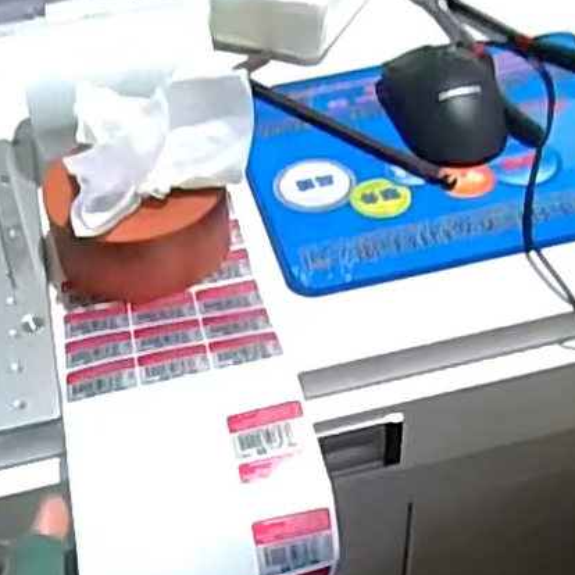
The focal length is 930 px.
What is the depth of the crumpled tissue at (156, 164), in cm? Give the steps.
Endpoints: (62, 159), (247, 159)
Real size ≈ 9.7 cm
Apparent size = 247 − 62 = 185 px
Distance from the camera = focal length × real size ÷ apparent size = 930 × 9.7 ÷ 185 = 48.8 cm
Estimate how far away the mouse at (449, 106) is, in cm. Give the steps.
Endpoints: (379, 102), (505, 103)
Real size ≈ 8.1 cm
Apparent size = √((505 − 379)² + (103 − 102)²) = 126 px
Distance from the camera = focal length × real size ÷ apparent size = 930 × 8.1 ÷ 126 = 59.8 cm
